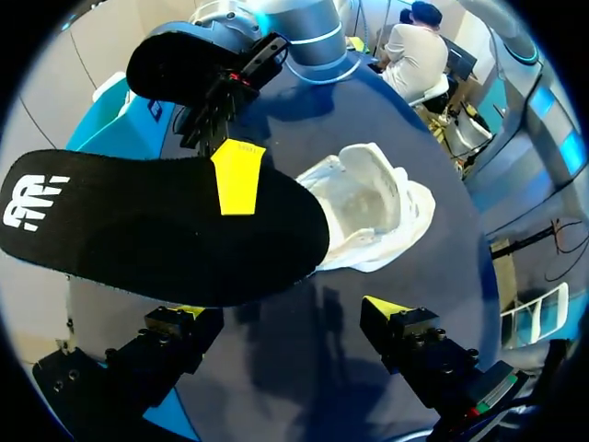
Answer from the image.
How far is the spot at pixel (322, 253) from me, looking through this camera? 0.132 m
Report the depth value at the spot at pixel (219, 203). 0.094 m
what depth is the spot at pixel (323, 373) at 0.199 m
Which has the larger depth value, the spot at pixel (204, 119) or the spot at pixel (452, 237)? the spot at pixel (452, 237)
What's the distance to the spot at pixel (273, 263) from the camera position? 0.105 m
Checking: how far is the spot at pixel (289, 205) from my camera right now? 0.122 m
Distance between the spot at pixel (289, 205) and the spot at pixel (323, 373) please 0.223 m
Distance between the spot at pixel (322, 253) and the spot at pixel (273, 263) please 0.041 m
